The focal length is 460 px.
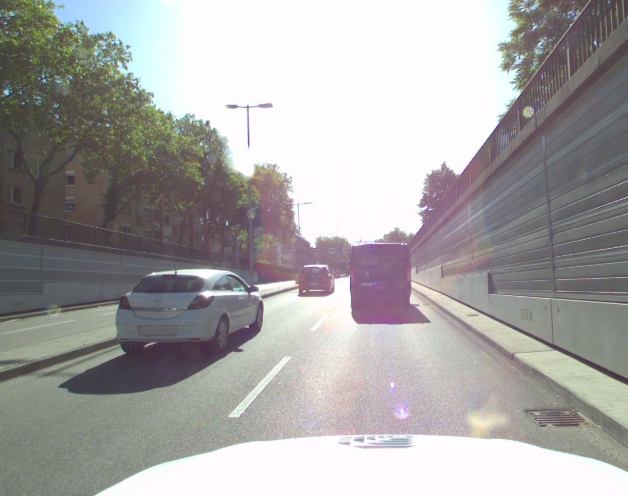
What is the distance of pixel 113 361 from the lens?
7671mm

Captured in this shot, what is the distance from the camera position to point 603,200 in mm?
5061

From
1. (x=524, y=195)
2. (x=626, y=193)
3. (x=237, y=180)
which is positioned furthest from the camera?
(x=237, y=180)

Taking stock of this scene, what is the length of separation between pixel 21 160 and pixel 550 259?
43424 millimetres

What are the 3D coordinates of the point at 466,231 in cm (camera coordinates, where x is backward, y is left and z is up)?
(-1330, -462, 48)

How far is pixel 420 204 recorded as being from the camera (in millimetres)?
66423

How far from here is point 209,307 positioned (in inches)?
302

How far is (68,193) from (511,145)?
177 feet

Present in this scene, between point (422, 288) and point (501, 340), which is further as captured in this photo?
point (422, 288)

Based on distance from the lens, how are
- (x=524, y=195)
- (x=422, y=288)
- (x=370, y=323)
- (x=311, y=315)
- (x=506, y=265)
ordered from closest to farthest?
(x=524, y=195), (x=506, y=265), (x=370, y=323), (x=311, y=315), (x=422, y=288)

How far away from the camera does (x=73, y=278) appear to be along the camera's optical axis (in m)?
23.0

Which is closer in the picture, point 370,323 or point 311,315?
point 370,323

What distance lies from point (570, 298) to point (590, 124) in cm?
234

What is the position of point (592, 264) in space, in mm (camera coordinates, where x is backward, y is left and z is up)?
(-5410, -3532, -202)

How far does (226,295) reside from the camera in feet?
28.1

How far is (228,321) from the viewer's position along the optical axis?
8.42 meters

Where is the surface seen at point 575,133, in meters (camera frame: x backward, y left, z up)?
(-5.71, -3.46, 1.49)

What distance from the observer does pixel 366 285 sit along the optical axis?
47.4 ft

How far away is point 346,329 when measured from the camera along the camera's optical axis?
10662 mm

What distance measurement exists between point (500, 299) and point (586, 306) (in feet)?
13.5

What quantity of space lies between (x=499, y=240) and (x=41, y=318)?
17.4 meters

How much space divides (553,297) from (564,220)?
1.46 metres

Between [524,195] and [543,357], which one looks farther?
[524,195]
